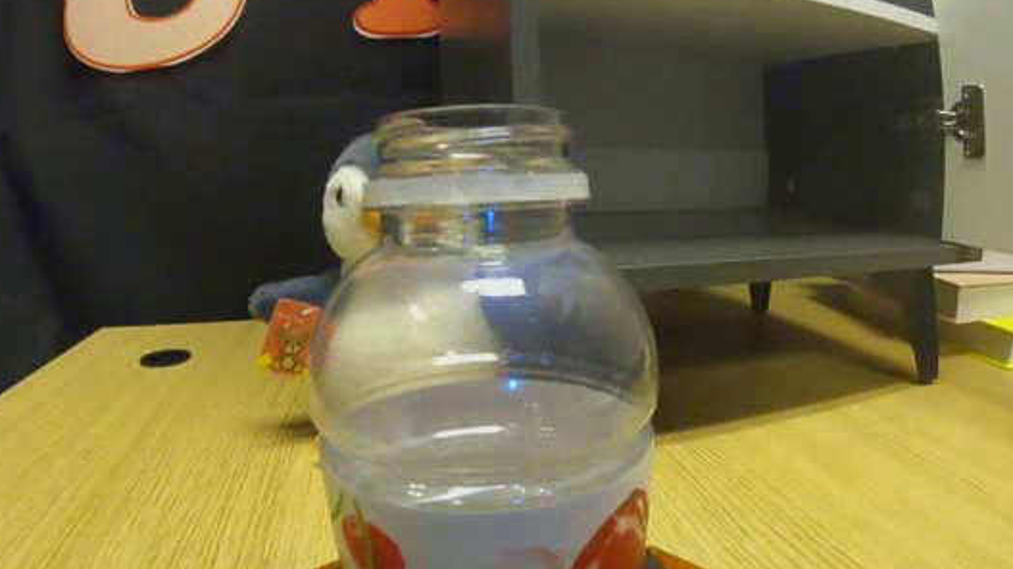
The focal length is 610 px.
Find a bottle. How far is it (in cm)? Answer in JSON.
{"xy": [481, 400], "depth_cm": 9.4}
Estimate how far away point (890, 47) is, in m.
0.40
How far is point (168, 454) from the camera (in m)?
0.38
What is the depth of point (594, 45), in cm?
53.4
